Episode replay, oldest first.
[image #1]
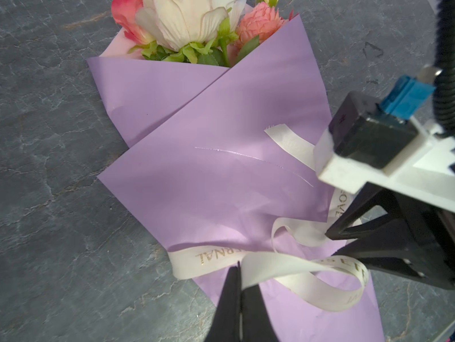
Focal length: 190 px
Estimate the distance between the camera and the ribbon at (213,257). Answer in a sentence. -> It's 18.3 cm away.
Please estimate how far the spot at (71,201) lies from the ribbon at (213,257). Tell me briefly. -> Approximately 15.7 cm.
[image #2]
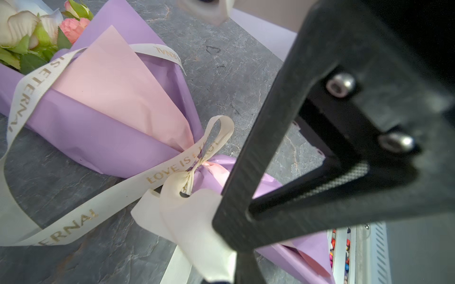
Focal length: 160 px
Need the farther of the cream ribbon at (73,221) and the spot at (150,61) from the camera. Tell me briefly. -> Probably the spot at (150,61).
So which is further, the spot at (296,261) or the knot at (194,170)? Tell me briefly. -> Probably the knot at (194,170).
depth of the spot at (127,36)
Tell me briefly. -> Somewhere near 19.4 cm.
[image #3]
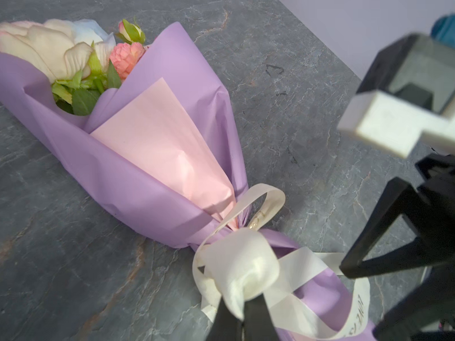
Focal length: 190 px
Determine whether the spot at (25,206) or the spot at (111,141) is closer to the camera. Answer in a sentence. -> Pretty sure it's the spot at (111,141).
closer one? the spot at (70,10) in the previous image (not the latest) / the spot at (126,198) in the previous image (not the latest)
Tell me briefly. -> The spot at (126,198) in the previous image (not the latest).
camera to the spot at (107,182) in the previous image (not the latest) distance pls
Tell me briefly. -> About 19.1 cm from the camera.
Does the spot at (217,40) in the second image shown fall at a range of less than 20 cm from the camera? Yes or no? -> No.
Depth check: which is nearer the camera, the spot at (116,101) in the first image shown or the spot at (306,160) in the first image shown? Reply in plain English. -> The spot at (116,101) in the first image shown, I think.
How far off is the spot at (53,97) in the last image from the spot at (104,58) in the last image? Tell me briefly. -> Around 7.4 cm, point to point.
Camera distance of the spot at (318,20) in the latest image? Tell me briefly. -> 52.7 cm from the camera.
